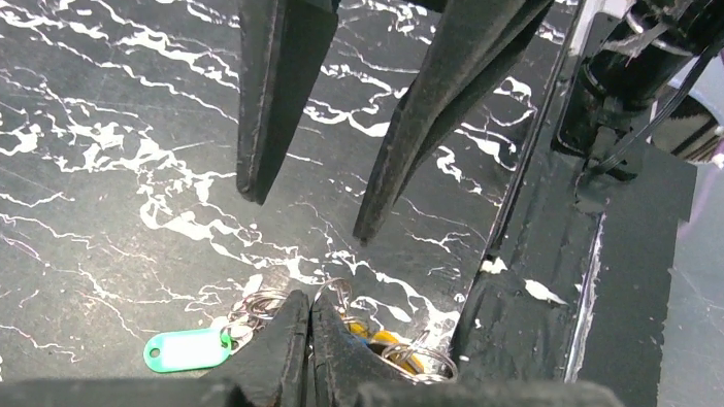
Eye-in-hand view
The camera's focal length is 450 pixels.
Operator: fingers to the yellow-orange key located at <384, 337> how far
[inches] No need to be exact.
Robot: 5 in from the fingertips.
